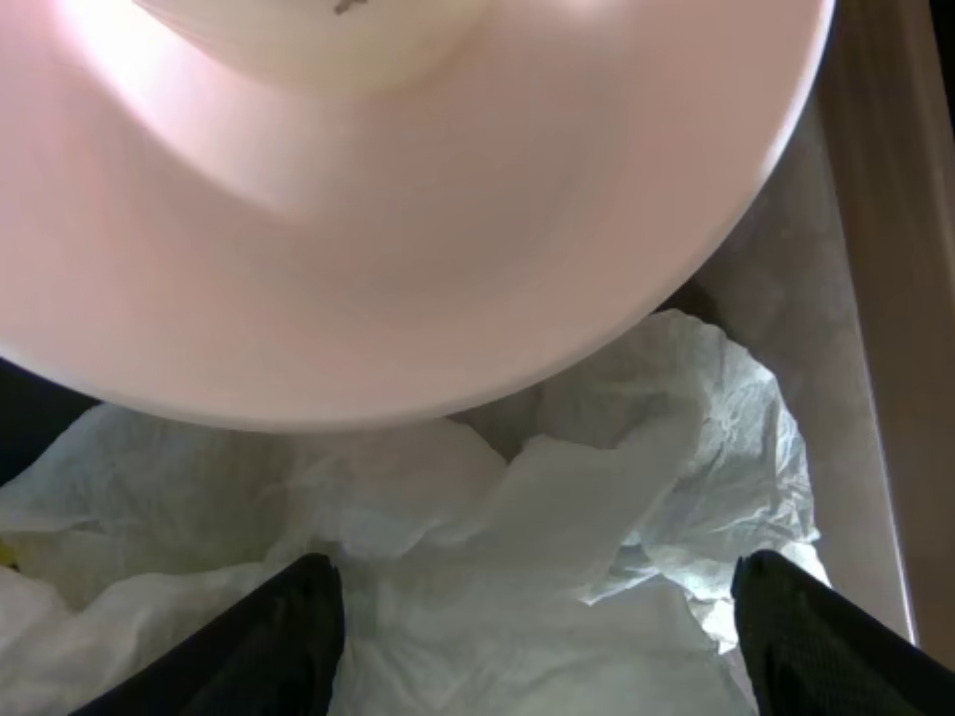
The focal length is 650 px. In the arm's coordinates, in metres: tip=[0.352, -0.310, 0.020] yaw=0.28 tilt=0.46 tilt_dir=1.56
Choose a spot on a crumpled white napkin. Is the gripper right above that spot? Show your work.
Crumpled white napkin: pixel (550, 506)
Spot straight below the gripper: (524, 579)
Offset right in the picture ~ 0.004 m
Offset up in the picture ~ 0.011 m
Picture right, in the arm's axes = (cos(yaw), sin(yaw)) = (cos(0.28), sin(0.28)) = (0.961, 0.276)
Picture up, in the arm's axes = (-sin(yaw), cos(yaw)) = (-0.276, 0.961)
Move = offset right * picture right + offset up * picture up = 0.004 * (0.961, 0.276) + 0.011 * (-0.276, 0.961) = (0.001, 0.012) m
New position = tip + move = (0.352, -0.310) + (0.001, 0.012) = (0.353, -0.298) m
Distance to move = sqrt(0.001**2 + 0.012**2) = 0.012 m
Lined up (within 0.02 m)? 0.012 < 0.02, so yes
